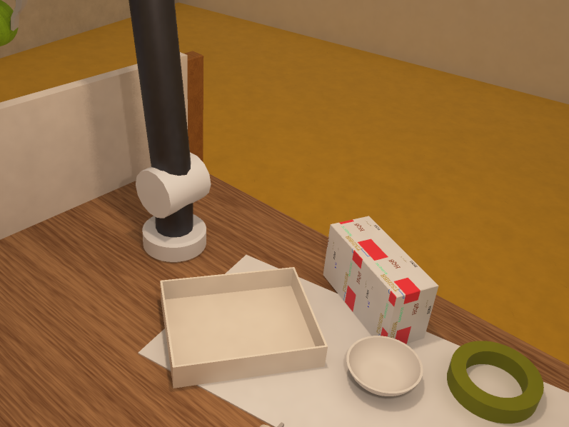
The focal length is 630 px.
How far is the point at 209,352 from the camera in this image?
809mm

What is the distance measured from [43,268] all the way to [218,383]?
0.341 meters

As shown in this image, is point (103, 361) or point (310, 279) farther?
point (310, 279)

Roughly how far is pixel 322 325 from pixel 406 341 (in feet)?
0.378

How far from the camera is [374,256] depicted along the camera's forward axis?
85.3 cm

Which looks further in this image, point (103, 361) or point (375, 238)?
point (375, 238)

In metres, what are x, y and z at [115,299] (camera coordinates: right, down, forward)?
(-0.237, 0.121, 0.885)

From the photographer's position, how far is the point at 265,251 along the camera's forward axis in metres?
1.004

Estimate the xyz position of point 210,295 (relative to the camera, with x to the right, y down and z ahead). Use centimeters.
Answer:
(-10.5, 11.7, 90.0)

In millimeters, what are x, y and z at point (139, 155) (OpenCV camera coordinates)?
(-260, -104, 1133)

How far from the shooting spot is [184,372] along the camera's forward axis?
750mm

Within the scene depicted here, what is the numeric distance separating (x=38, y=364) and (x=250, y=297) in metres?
0.291

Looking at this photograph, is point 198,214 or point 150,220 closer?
point 150,220

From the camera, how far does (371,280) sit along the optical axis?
83.4 centimetres

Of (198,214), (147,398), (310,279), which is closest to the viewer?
(147,398)

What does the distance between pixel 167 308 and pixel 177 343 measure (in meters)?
0.067

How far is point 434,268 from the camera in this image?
2.021m

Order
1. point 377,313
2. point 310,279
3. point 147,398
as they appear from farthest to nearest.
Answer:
point 310,279, point 377,313, point 147,398

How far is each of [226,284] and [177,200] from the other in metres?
0.139

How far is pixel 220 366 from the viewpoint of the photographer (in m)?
0.760

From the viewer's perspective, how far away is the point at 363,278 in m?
0.851

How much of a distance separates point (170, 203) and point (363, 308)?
30.7 centimetres

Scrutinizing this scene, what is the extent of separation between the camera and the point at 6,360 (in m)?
0.778
